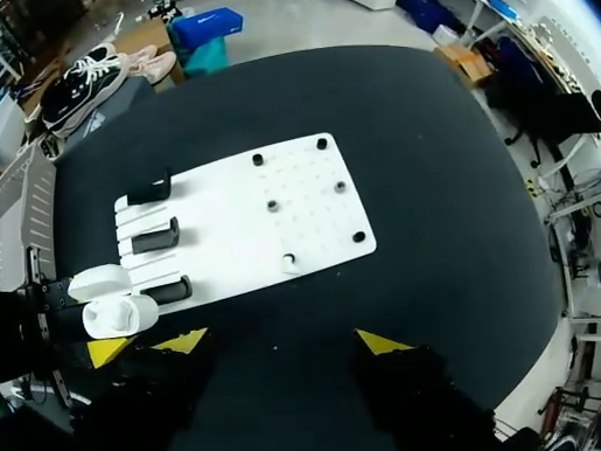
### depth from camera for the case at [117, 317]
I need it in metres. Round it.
0.10 metres

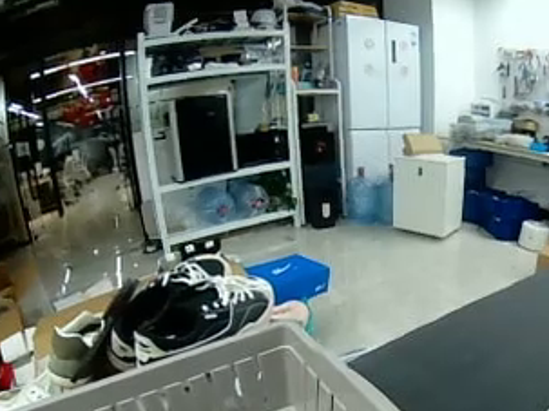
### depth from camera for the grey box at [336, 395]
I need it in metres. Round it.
0.22 metres

